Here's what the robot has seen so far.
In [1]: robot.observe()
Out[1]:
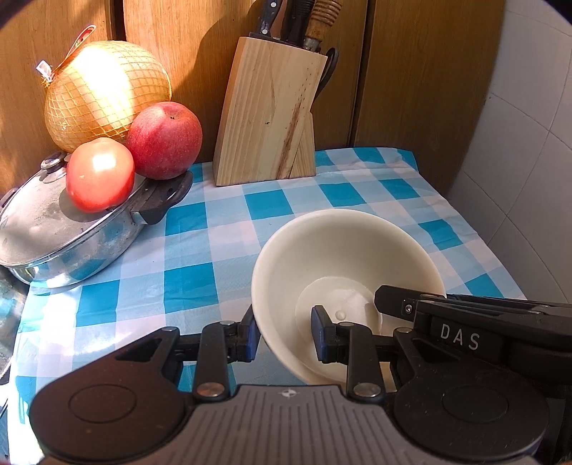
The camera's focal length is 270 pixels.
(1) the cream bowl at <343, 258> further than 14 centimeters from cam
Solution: Yes
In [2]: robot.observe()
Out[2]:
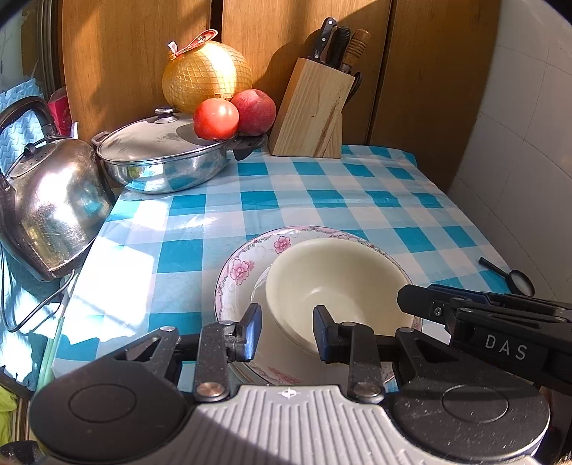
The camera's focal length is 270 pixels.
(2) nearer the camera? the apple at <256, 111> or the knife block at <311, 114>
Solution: The apple
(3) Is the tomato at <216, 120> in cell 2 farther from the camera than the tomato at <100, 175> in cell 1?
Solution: Yes
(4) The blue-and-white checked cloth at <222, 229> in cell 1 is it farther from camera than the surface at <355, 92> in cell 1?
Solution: No
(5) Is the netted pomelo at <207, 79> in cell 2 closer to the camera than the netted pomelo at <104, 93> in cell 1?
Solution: No
